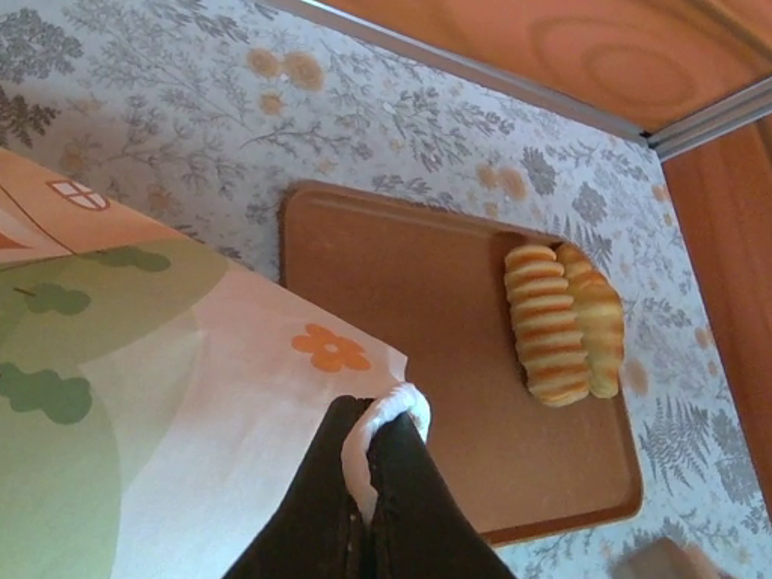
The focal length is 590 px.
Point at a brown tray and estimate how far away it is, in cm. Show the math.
Pixel: (410, 272)
Edges: (366, 194), (621, 517)
Apparent size = √((621 − 366)² + (517 − 194)²) = 412 px
Actual size ≈ 37.8 cm
Depth = focal length × actual size ÷ apparent size = 590 × 37.8 ÷ 412 = 54.1 cm
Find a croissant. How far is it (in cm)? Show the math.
Pixel: (552, 355)
Edges: (528, 244), (562, 405)
Apparent size = √((562 − 528)² + (405 − 244)²) = 165 px
Actual size ≈ 14.6 cm
Depth = focal length × actual size ÷ apparent size = 590 × 14.6 ÷ 165 = 52.2 cm
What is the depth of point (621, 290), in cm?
68.0
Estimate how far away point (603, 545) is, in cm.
51.9
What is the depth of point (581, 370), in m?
0.520
